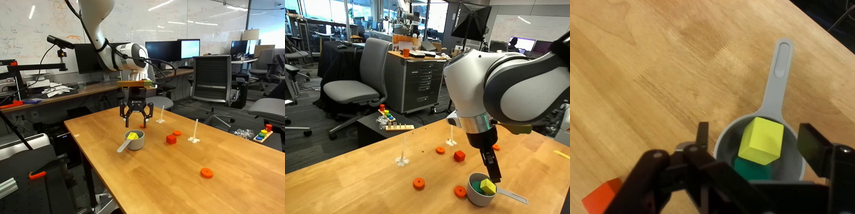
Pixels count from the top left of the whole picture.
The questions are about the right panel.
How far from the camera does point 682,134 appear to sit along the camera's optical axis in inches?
10.42

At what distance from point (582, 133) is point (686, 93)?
135 millimetres

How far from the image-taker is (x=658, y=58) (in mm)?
281

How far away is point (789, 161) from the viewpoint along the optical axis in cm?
23.2

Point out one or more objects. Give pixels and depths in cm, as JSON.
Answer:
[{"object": "green block", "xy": [751, 169], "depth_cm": 21.6}, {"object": "yellow block", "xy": [763, 139], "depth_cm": 19.9}]

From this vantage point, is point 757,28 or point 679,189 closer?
point 679,189

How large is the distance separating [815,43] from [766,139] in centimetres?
16.4

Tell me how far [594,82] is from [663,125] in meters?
0.104

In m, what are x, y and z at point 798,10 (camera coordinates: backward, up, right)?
(-0.292, 0.129, 0.115)

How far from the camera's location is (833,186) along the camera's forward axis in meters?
0.084

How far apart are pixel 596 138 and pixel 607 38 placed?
129mm

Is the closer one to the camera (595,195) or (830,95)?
(595,195)

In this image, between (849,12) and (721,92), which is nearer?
(721,92)

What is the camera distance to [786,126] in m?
0.210

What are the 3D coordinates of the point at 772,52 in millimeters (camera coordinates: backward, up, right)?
(-283, 70, 78)

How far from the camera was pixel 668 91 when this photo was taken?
0.900 ft

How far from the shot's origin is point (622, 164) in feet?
0.849

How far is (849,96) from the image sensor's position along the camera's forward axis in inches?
10.75
